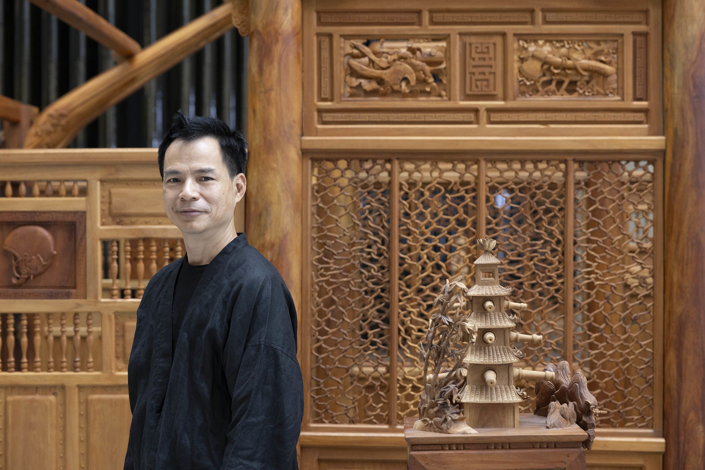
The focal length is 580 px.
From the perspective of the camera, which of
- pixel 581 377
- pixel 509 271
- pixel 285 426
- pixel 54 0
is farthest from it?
pixel 54 0

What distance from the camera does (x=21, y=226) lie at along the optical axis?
8.66ft

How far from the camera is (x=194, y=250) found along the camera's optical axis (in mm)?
1444

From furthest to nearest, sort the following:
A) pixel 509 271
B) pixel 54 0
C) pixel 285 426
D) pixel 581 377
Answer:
pixel 54 0, pixel 509 271, pixel 581 377, pixel 285 426

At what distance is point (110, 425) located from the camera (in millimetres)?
2604

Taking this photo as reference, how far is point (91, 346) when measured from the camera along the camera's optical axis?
262 centimetres

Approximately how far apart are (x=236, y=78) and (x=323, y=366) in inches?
104

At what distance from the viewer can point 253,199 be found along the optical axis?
2547 mm

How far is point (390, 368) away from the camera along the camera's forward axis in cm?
259

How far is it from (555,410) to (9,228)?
7.93ft

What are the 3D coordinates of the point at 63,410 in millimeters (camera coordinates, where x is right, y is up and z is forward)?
(-1304, -795, 2621)

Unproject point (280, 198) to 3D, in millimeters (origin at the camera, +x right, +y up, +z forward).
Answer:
(-314, 160, 2525)

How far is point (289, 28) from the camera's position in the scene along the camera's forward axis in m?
2.52

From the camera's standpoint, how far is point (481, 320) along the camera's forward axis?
73.8 inches

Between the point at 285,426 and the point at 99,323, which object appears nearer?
the point at 285,426

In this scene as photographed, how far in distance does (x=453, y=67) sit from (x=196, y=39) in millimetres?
1941

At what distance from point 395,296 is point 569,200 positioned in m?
0.88

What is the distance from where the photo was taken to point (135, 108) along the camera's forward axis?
436 cm

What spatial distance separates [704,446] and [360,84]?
2139 millimetres

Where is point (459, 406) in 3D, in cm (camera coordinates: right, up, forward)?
(36, -58, 196)

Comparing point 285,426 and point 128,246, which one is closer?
point 285,426

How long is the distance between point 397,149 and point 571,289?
3.23ft

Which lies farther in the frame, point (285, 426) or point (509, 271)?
point (509, 271)
